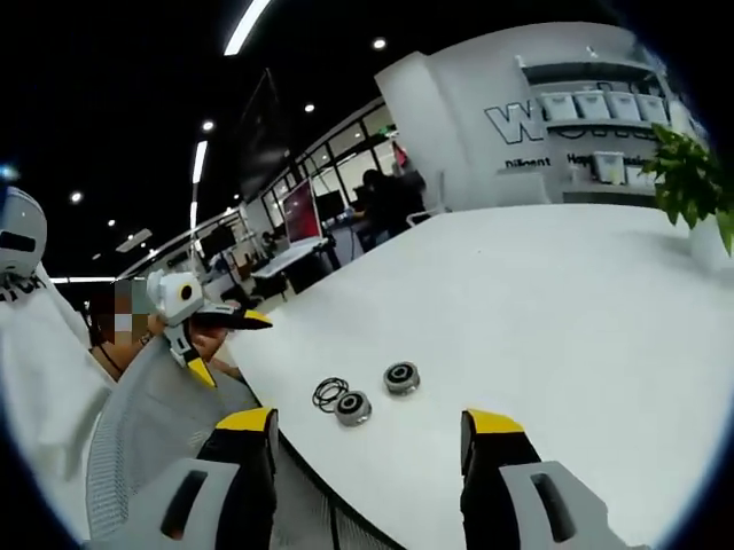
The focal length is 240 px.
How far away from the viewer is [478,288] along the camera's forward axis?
0.414 metres

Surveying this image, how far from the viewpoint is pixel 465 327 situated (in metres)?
0.332

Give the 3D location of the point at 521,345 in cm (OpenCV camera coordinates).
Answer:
(18.8, 6.5, 25.4)

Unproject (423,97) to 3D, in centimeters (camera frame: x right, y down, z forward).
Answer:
(57.6, -208.2, 191.3)

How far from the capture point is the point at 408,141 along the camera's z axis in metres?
2.270

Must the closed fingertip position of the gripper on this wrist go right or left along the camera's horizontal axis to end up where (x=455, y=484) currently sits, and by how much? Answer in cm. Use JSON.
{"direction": "right", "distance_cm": 6.6}

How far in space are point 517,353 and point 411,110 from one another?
9.085 feet

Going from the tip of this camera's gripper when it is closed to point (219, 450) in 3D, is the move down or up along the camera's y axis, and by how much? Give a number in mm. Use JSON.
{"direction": "down", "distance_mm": 21}

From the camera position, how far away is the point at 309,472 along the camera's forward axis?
0.202 m

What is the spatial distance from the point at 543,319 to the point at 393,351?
0.729 ft

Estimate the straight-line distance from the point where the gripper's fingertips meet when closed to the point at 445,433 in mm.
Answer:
121

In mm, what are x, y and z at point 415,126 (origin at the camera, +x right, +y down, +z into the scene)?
(499, -1808, 2143)

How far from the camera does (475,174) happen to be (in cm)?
208.6

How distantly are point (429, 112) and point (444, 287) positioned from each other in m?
2.472

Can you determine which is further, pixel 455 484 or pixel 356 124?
pixel 356 124

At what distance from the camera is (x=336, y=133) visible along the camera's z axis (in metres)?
3.462

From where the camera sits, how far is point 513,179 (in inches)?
38.23

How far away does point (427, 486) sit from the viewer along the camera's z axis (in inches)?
5.96

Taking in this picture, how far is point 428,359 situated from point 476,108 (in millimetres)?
2610

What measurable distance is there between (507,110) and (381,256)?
2.260 m

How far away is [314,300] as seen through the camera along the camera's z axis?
649 mm

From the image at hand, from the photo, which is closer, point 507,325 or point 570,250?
point 507,325

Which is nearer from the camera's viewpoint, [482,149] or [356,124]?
[482,149]

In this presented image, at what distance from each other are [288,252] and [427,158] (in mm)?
2046

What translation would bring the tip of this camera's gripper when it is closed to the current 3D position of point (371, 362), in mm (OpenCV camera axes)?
(-2, 37, 209)

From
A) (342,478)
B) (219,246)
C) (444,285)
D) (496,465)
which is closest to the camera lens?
(496,465)

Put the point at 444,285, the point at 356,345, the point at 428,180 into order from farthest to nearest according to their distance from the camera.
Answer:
the point at 428,180 → the point at 444,285 → the point at 356,345
